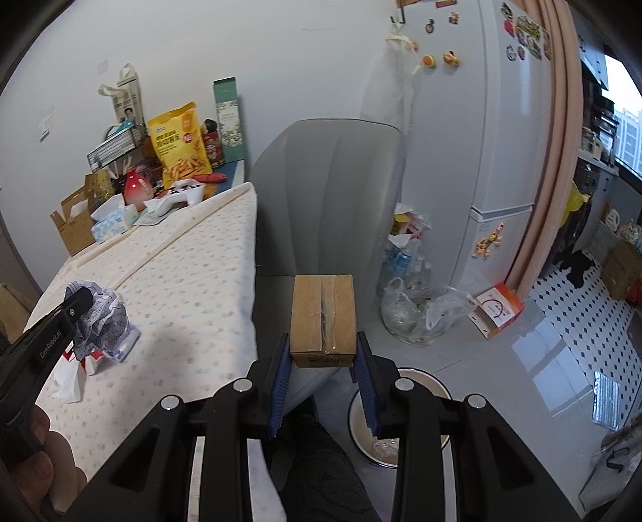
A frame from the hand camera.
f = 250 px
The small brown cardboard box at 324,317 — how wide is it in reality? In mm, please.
31 mm

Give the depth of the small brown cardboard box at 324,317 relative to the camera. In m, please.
0.118 m

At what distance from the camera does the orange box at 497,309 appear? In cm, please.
96.1 cm

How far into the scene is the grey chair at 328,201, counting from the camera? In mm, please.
572 mm

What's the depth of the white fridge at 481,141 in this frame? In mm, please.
590 mm

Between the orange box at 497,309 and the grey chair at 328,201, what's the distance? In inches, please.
38.6 in

